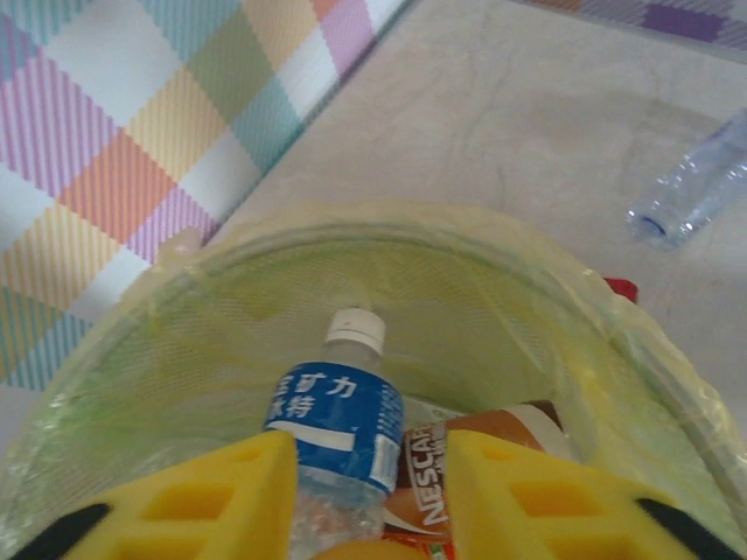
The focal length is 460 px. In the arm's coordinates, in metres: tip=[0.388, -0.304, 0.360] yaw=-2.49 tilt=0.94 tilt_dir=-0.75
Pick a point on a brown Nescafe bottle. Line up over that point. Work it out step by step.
Brown Nescafe bottle: at (426, 476)
Going straight down, the gripper lands at: (434, 485)
Error right in the picture: about -0.004 m
Error up in the picture: about 0.004 m
Picture right, in the arm's axes = (cos(yaw), sin(yaw)) = (cos(-2.49), sin(-2.49)) = (-0.795, -0.606)
Picture up, in the arm's axes = (-sin(yaw), cos(yaw)) = (0.606, -0.795)
Move = error right * picture right + error up * picture up = -0.004 * (-0.795, -0.606) + 0.004 * (0.606, -0.795) = (0.006, -0.001) m
Target = tip + move = (0.388, -0.304) + (0.006, -0.001) = (0.394, -0.305) m
Length of the move = sqrt(0.006^2 + (-0.001)^2) = 0.006 m
Already lined up (within 0.02 m)? 0.006 < 0.02, so yes
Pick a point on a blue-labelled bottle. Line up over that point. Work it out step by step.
Blue-labelled bottle: at (339, 425)
Going straight down, the gripper lands at: (434, 485)
Error right in the picture: about -0.034 m
Error up in the picture: about 0.022 m
Picture right, in the arm's axes = (cos(yaw), sin(yaw)) = (cos(-2.49), sin(-2.49)) = (-0.795, -0.606)
Picture up, in the arm's axes = (-sin(yaw), cos(yaw)) = (0.606, -0.795)
Move = error right * picture right + error up * picture up = -0.034 * (-0.795, -0.606) + 0.022 * (0.606, -0.795) = (0.040, 0.003) m
Target = tip + move = (0.388, -0.304) + (0.040, 0.003) = (0.428, -0.301) m
Length of the move = sqrt(0.040^2 + 0.003^2) = 0.040 m
Already lined up (within 0.02 m)? 0.040 >= 0.02, so no
